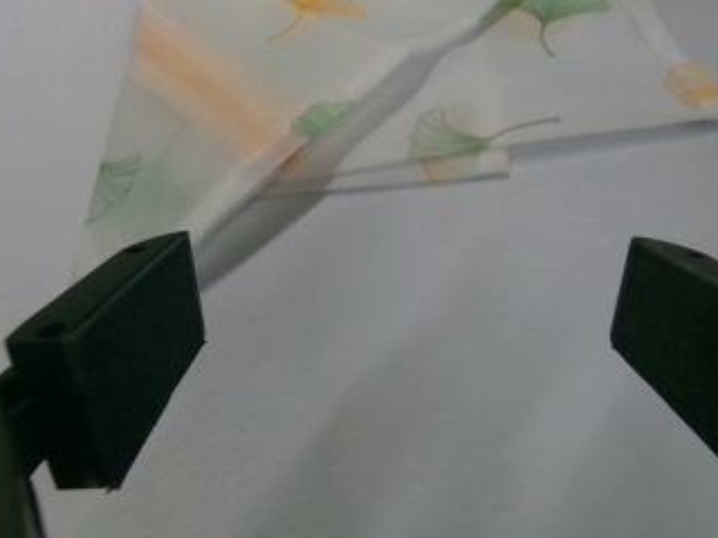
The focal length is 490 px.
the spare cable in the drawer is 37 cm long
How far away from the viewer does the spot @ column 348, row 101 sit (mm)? 197
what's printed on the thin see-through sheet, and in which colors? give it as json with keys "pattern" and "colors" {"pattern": "fan-shaped leaves", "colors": ["green", "orange"]}
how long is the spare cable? 37 cm
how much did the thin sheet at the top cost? can't tell from a photo
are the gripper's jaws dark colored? yes, they are
